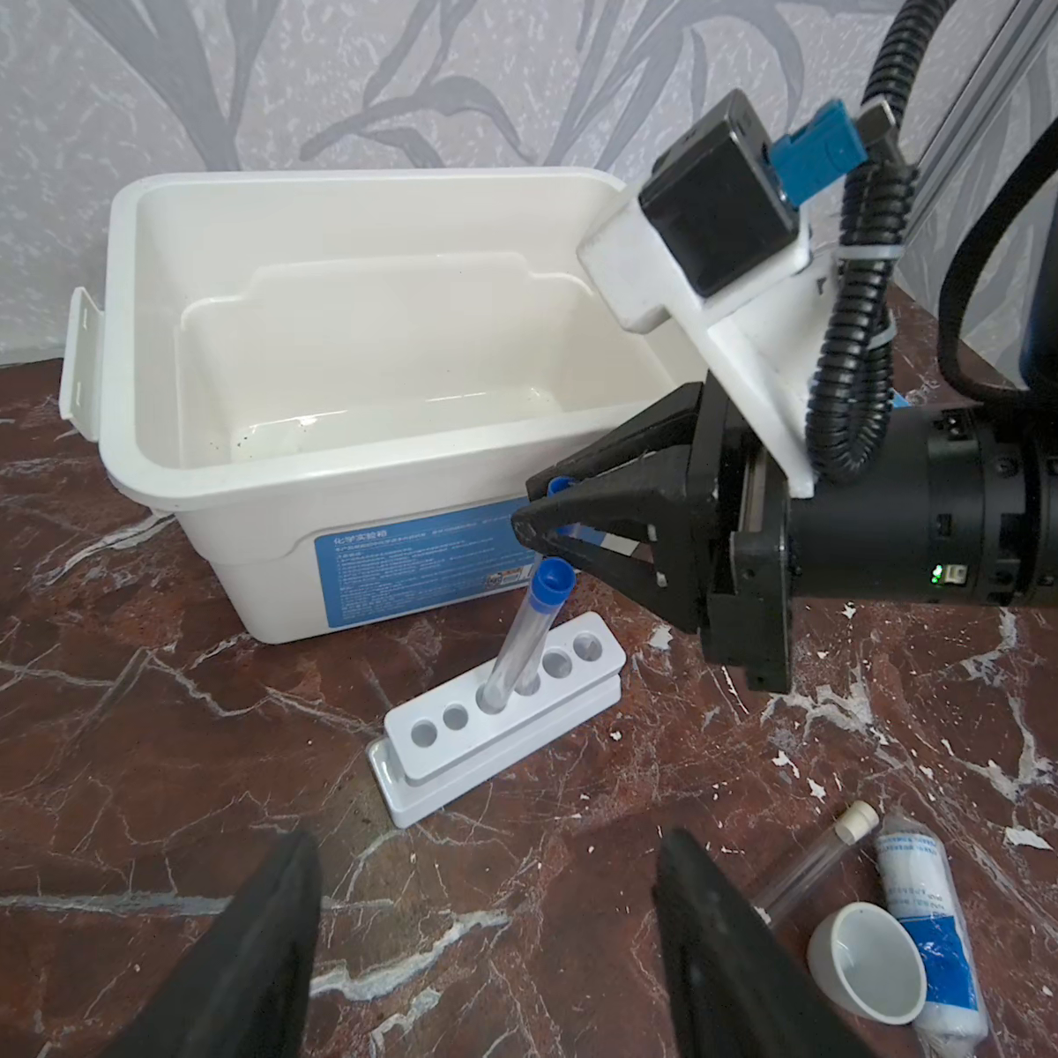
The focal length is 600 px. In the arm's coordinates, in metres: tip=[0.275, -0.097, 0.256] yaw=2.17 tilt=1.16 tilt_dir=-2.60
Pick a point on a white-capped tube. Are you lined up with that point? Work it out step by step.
White-capped tube: pixel (819, 860)
Going straight down, the gripper lands at: (415, 994)
Offset right in the picture ≈ 0.230 m
Offset up in the picture ≈ 0.058 m
Picture right, in the arm's axes = (cos(yaw), sin(yaw)) = (cos(2.17), sin(2.17)) = (-0.564, 0.826)
Picture up, in the arm's axes = (-sin(yaw), cos(yaw)) = (-0.826, -0.564)
Move = offset right × picture right + offset up × picture up = 0.230 × (-0.564, 0.826) + 0.058 × (-0.826, -0.564) = (-0.178, 0.157) m
New position = tip + move = (0.275, -0.097) + (-0.178, 0.157) = (0.097, 0.060) m
Distance to move = √((-0.178)² + 0.157²) = 0.237 m
Lined up (within 0.02 m)? 0.237 ≥ 0.02, so no
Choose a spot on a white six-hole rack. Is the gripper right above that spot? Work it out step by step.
White six-hole rack: pixel (497, 724)
Going straight down, the gripper lands at: (415, 994)
Offset right in the picture ≈ 0.034 m
Offset up in the picture ≈ 0.105 m
Picture right, in the arm's axes = (cos(yaw), sin(yaw)) = (cos(2.17), sin(2.17)) = (-0.564, 0.826)
Picture up, in the arm's axes = (-sin(yaw), cos(yaw)) = (-0.826, -0.564)
Move = offset right × picture right + offset up × picture up = 0.034 × (-0.564, 0.826) + 0.105 × (-0.826, -0.564) = (-0.106, -0.031) m
New position = tip + move = (0.275, -0.097) + (-0.106, -0.031) = (0.169, -0.128) m
Distance to move = √((-0.106)² + (-0.031)²) = 0.110 m
Lined up (within 0.02 m)? 0.110 ≥ 0.02, so no
